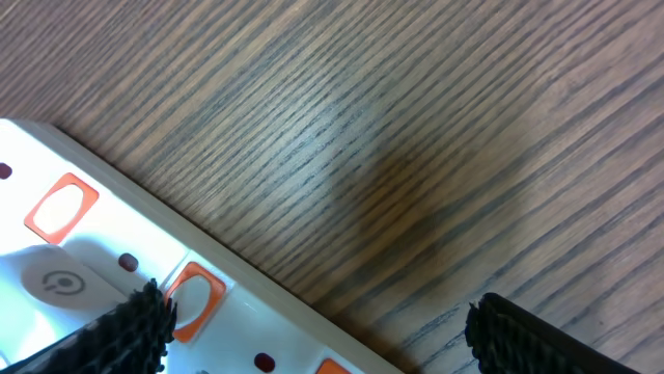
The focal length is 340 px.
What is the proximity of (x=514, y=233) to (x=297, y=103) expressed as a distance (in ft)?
0.295

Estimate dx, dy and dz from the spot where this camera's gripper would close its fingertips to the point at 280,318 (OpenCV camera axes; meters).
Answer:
(-0.015, 0.008, 0.014)

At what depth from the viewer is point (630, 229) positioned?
0.368 feet

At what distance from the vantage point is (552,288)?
0.116 m

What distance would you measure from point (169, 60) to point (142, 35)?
0.050ft

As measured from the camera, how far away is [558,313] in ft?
0.380

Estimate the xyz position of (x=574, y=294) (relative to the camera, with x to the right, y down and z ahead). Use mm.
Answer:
(84, 38, 115)

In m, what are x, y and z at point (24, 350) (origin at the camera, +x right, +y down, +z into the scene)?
(-0.070, 0.038, 0.077)

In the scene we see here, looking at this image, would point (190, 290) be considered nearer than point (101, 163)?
Yes

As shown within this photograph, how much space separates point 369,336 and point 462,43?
0.110m

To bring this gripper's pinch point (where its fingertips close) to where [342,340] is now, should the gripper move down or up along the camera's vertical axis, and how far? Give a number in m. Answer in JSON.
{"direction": "down", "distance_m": 0.019}

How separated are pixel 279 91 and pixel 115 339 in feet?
0.298

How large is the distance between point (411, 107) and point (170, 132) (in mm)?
92

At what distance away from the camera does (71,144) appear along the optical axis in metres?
0.128

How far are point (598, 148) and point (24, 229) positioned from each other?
193 millimetres

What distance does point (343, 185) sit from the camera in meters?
0.124

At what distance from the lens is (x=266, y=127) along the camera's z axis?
0.415 feet

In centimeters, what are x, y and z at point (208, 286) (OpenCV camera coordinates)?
(-3.9, 3.3, 10.9)

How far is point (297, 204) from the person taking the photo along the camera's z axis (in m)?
0.126

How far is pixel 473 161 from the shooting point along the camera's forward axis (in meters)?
0.118

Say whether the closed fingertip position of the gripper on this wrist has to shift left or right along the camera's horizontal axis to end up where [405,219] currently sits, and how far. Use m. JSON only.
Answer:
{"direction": "right", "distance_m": 0.028}

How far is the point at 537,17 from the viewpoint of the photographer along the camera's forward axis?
0.372 ft

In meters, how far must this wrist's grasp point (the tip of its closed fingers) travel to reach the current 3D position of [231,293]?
0.035
